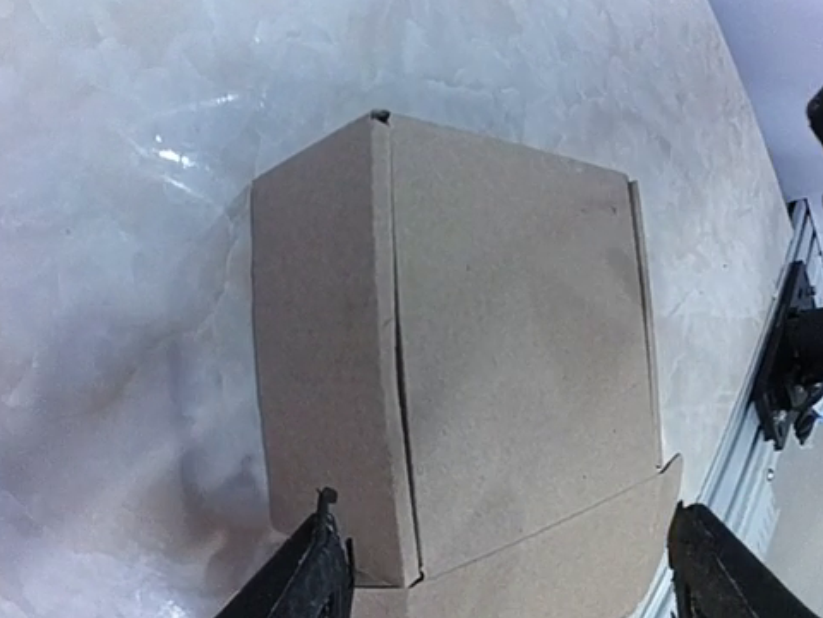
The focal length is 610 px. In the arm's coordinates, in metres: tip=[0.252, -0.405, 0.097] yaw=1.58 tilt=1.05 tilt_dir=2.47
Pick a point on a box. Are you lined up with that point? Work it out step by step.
Box: pixel (455, 352)
Spot straight below the gripper: (389, 515)
Gap right in the image ≈ 0.015 m
Gap up in the image ≈ 0.035 m
Image right, in the arm's axes = (cos(yaw), sin(yaw)) = (cos(1.58), sin(1.58)) = (-0.009, 1.000)
Image up, in the arm's axes = (-sin(yaw), cos(yaw)) = (-1.000, -0.009)
Move = gap right * image right + gap up * image up = 0.015 * (-0.009, 1.000) + 0.035 * (-1.000, -0.009) = (-0.035, 0.015) m
New position = tip + move = (0.252, -0.405) + (-0.035, 0.015) = (0.217, -0.390) m
Distance to move = sqrt((-0.035)^2 + 0.015^2) = 0.038 m
Lined up (within 0.02 m)? 0.038 >= 0.02, so no
